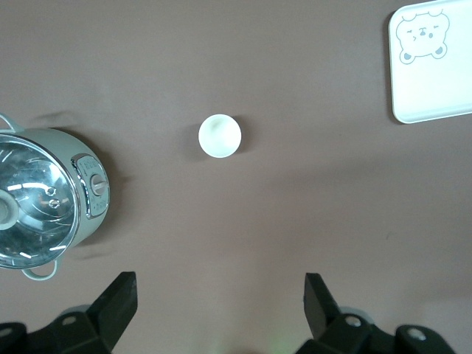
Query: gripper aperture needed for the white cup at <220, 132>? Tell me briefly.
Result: Approximately 7.6 centimetres.
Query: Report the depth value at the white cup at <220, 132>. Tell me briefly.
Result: Its depth is about 55.0 centimetres.
